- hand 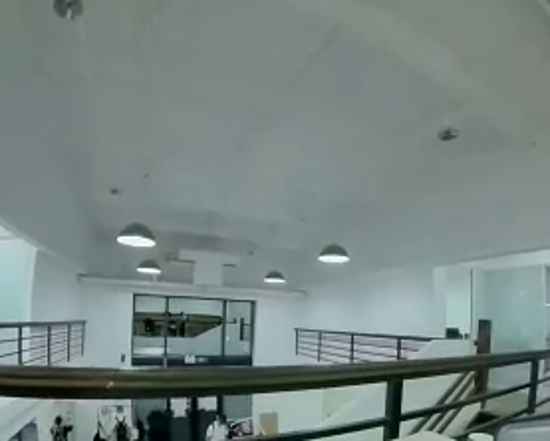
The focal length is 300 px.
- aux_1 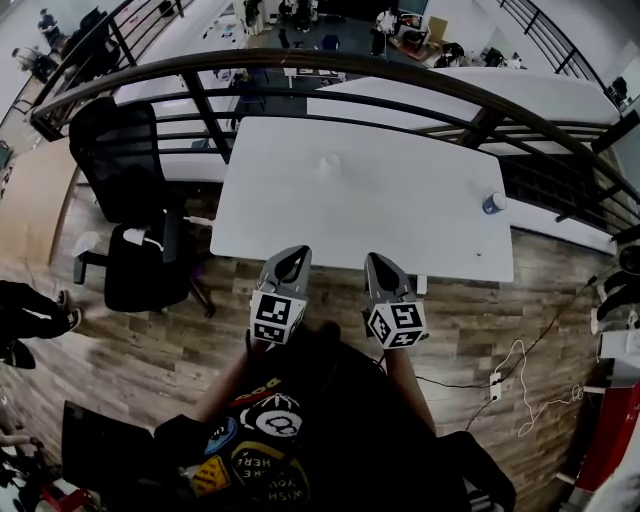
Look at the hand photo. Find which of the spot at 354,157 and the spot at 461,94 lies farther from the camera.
the spot at 354,157
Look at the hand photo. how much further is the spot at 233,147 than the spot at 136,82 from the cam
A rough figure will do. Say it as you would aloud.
four feet
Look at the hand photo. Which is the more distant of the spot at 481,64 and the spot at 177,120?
the spot at 177,120
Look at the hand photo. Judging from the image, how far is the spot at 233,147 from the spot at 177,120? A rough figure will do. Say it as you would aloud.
three feet
